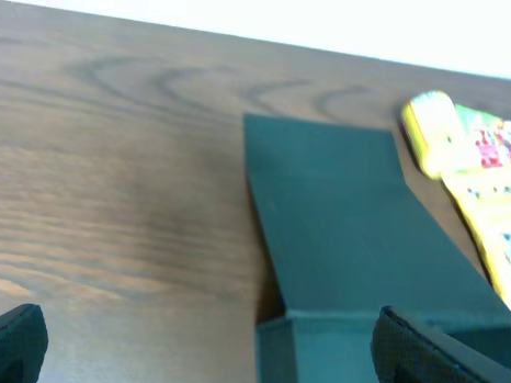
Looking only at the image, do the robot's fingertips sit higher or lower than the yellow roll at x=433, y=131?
Lower.

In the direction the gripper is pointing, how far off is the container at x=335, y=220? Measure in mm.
245 millimeters.

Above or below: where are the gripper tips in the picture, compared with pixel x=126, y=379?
Above.

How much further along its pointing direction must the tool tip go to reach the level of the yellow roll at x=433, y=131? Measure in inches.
13.4 inches.

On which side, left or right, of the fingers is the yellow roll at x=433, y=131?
Right.

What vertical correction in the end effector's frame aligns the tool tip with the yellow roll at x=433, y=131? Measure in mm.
41 millimeters down.

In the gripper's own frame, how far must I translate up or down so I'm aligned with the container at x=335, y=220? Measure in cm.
10.7 centimeters down.

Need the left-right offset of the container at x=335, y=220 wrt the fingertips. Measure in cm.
13.0 centimeters right.

